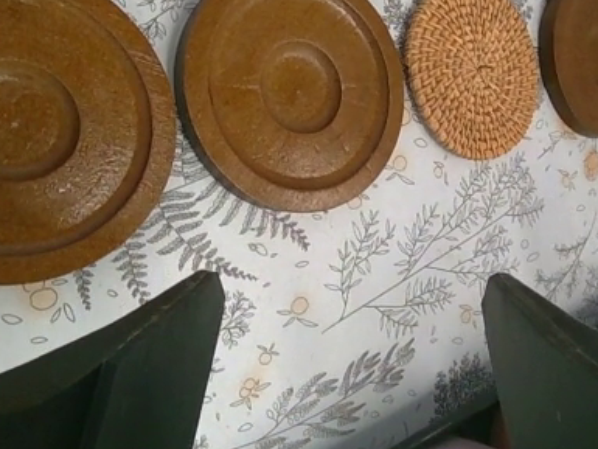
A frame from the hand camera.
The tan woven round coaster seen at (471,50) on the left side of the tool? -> No.
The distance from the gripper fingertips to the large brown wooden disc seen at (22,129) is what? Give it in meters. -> 0.14 meters.
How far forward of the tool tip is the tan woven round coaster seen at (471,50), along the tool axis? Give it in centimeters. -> 19 centimeters.
